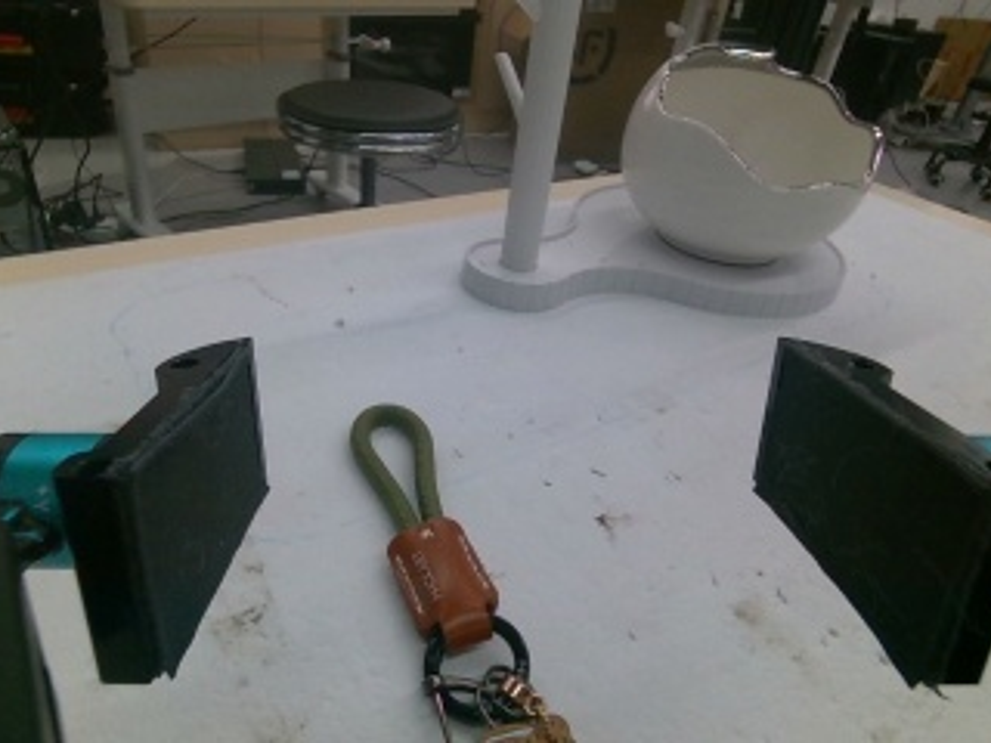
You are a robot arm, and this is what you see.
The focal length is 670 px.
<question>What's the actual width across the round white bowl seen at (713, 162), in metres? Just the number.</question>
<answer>0.127</answer>
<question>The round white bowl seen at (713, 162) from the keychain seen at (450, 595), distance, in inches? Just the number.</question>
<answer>10.3</answer>
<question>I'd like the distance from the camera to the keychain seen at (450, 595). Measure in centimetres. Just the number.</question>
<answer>18.3</answer>
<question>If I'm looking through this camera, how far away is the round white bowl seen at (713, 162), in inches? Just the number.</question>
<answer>13.2</answer>
